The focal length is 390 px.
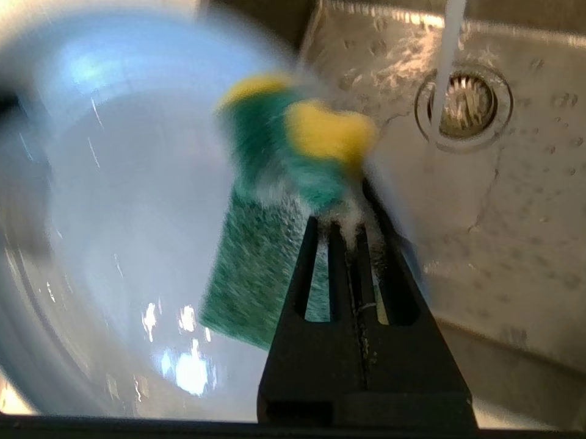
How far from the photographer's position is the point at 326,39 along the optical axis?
520mm

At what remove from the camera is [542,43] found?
42.8cm

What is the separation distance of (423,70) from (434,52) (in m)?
0.025

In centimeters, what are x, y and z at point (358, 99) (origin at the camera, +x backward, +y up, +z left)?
(-50.2, 15.4, -8.4)

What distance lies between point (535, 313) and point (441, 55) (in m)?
0.318

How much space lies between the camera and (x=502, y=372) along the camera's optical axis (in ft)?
1.348

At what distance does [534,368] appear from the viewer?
0.413 meters

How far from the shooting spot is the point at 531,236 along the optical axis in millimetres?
426

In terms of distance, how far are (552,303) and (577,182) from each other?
0.135 meters

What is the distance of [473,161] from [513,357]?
22.3 centimetres

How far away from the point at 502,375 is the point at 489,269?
0.113 meters

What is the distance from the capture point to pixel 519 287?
43.1 centimetres

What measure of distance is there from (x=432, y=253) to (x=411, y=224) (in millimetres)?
43

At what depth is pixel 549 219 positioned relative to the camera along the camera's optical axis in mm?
420

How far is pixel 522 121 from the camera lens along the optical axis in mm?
433

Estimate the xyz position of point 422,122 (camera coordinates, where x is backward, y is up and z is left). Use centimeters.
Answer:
(-47.2, 11.8, -15.8)

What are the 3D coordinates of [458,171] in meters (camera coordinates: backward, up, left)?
(-0.456, 0.057, -0.195)

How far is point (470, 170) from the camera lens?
1.480 feet
